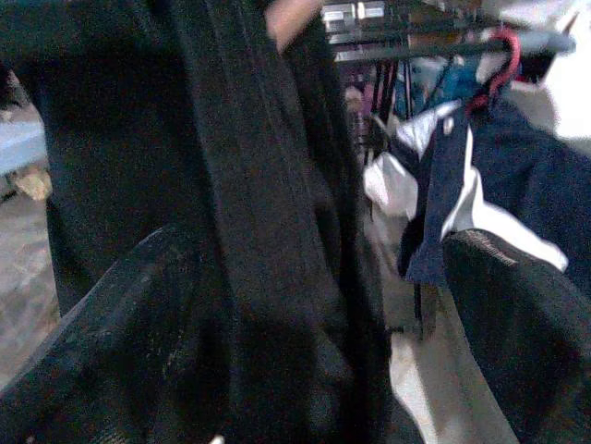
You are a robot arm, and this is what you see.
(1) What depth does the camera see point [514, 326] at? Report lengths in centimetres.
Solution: I'd estimate 7.1 centimetres.
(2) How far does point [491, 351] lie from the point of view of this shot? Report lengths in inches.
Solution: I'd estimate 3.1 inches.
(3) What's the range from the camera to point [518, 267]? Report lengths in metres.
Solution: Roughly 0.072 metres.
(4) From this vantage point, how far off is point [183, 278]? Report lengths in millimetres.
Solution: 86 millimetres from the camera.
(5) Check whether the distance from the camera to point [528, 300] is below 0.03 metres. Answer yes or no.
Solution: No.
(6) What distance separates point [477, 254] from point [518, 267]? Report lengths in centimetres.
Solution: ~1.2 centimetres
